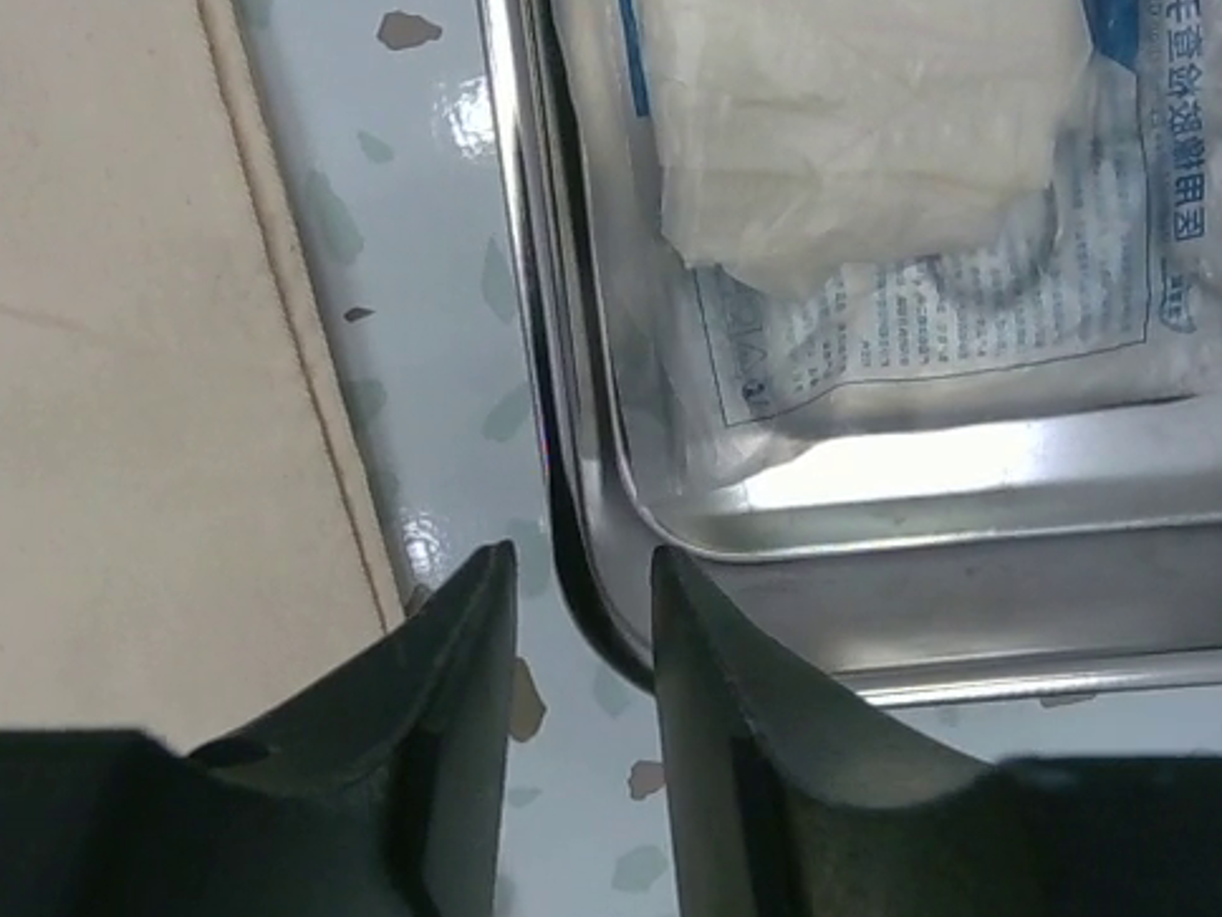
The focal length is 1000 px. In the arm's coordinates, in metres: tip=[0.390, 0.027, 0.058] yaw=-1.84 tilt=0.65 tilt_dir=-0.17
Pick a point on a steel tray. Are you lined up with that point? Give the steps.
Steel tray: at (975, 587)
Going straight down, the gripper lands at: (598, 501)
Offset right in the image ≈ 0.071 m
Offset up in the image ≈ -0.016 m
Image right, in the arm's axes = (cos(yaw), sin(yaw)) = (cos(-1.84), sin(-1.84)) = (-0.266, -0.964)
Image up, in the arm's axes = (-sin(yaw), cos(yaw)) = (0.964, -0.266)
Move = offset right × image right + offset up × image up = 0.071 × (-0.266, -0.964) + (-0.016) × (0.964, -0.266) = (-0.034, -0.064) m
Goal = tip + move = (0.390, 0.027) + (-0.034, -0.064) = (0.356, -0.037) m
Length of the move = √((-0.034)² + (-0.064)²) = 0.072 m
Lined up (within 0.02 m)? 0.072 ≥ 0.02, so no
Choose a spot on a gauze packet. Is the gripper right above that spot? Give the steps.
Gauze packet: at (874, 56)
Going straight down, the gripper lands at: (598, 501)
Offset right in the image ≈ 0.043 m
Offset up in the image ≈ 0.075 m
Image right, in the arm's axes = (cos(yaw), sin(yaw)) = (cos(-1.84), sin(-1.84)) = (-0.266, -0.964)
Image up, in the arm's axes = (-sin(yaw), cos(yaw)) = (0.964, -0.266)
Move = offset right × image right + offset up × image up = 0.043 × (-0.266, -0.964) + 0.075 × (0.964, -0.266) = (0.061, -0.061) m
Goal = tip + move = (0.390, 0.027) + (0.061, -0.061) = (0.451, -0.034) m
Length of the move = √(0.061² + (-0.061)²) = 0.086 m
Lined up (within 0.02 m)? 0.086 ≥ 0.02, so no
